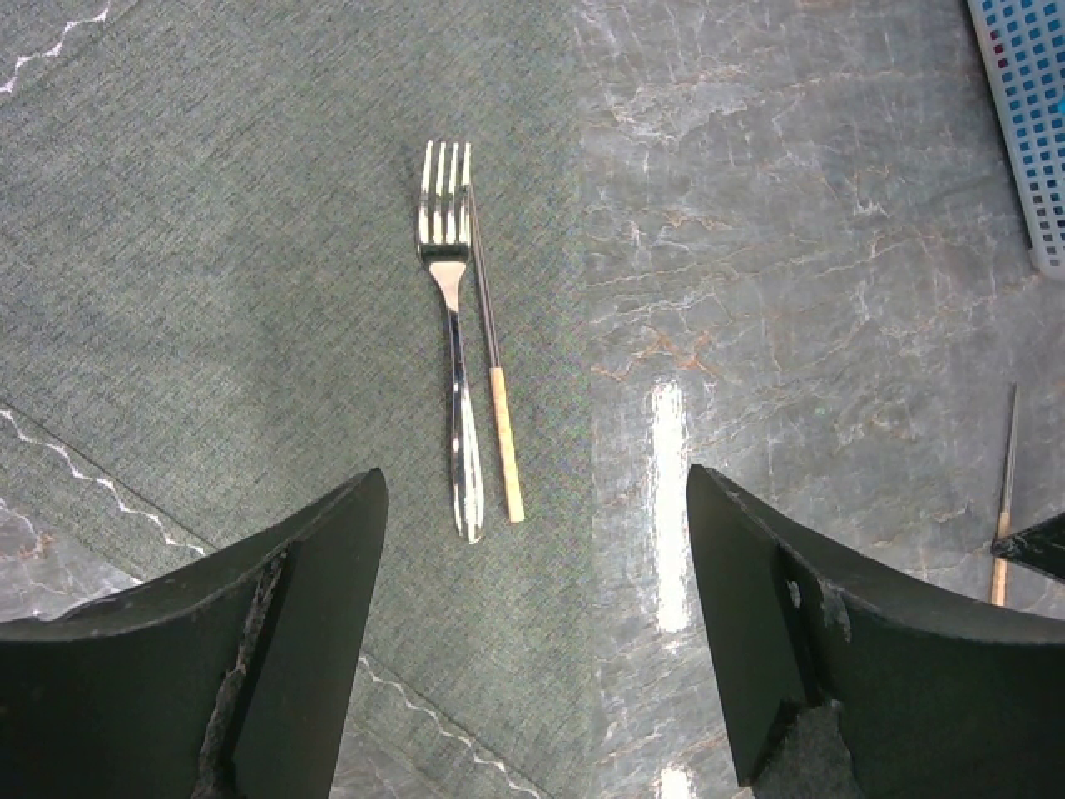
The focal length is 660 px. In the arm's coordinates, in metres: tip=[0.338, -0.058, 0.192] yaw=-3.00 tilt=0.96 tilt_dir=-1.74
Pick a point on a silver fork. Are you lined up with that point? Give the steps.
Silver fork: pixel (445, 203)
Going straight down, the gripper lands at: (389, 444)
Offset right in the image ~ 0.026 m
Offset up in the image ~ 0.118 m
Image right, in the arm's axes = (cos(yaw), sin(yaw)) = (cos(-3.00), sin(-3.00)) = (-0.990, -0.141)
Image up, in the arm's axes = (-sin(yaw), cos(yaw)) = (0.141, -0.990)
Move = offset right * image right + offset up * image up = 0.026 * (-0.990, -0.141) + 0.118 * (0.141, -0.990) = (-0.009, -0.120) m
Target = tip + move = (0.338, -0.058) + (-0.009, -0.120) = (0.329, -0.178) m
Length of the move = sqrt((-0.009)**2 + (-0.120)**2) = 0.120 m
Lined up (within 0.02 m)? 0.120 >= 0.02, so no
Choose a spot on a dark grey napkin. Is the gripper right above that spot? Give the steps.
Dark grey napkin: pixel (223, 317)
Going straight down, the gripper lands at: (389, 444)
Offset right in the image ~ -0.073 m
Offset up in the image ~ 0.058 m
Image right, in the arm's axes = (cos(yaw), sin(yaw)) = (cos(-3.00), sin(-3.00)) = (-0.990, -0.141)
Image up, in the arm's axes = (-sin(yaw), cos(yaw)) = (0.141, -0.990)
Move = offset right * image right + offset up * image up = -0.073 * (-0.990, -0.141) + 0.058 * (0.141, -0.990) = (0.080, -0.047) m
Target = tip + move = (0.338, -0.058) + (0.080, -0.047) = (0.418, -0.105) m
Length of the move = sqrt(0.080**2 + (-0.047)**2) = 0.093 m
Lined up (within 0.02 m)? 0.093 >= 0.02, so no
